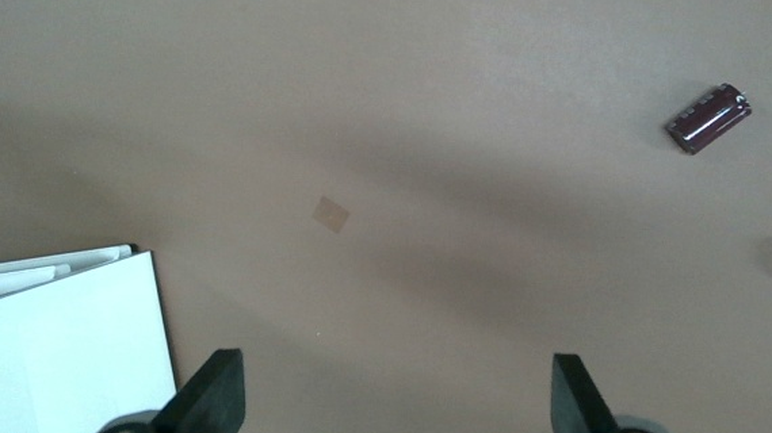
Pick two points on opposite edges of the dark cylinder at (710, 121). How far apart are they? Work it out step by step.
Actual size ≈ 3.1 cm
Edges: (696, 101), (720, 134)
Size in the image = √((720 - 696)² + (134 - 101)²) = 41 px
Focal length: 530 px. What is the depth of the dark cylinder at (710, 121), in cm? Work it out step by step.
Distance = focal length · actual size / size in the image = 530 · 3.1 / 41 = 40.1 cm
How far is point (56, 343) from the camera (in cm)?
40.1
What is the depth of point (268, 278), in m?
0.495
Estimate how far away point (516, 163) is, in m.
0.438
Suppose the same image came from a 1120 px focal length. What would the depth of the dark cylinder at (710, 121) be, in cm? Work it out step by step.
Distance = focal length · actual size / size in the image = 1120 · 3.1 / 41 = 84.7 cm
